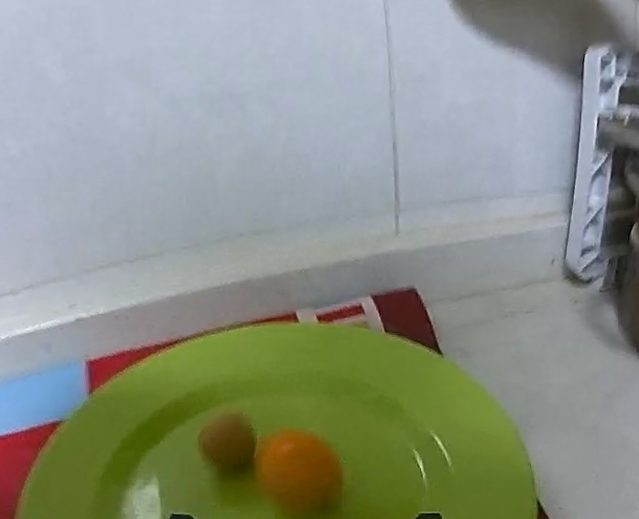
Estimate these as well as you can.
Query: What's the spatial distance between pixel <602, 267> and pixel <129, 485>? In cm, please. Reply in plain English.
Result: 32.6cm
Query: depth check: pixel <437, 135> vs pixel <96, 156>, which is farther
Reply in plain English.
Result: Pixel <437, 135> lies farther out.
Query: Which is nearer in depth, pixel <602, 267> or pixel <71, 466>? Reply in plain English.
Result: I'd say pixel <71, 466>.
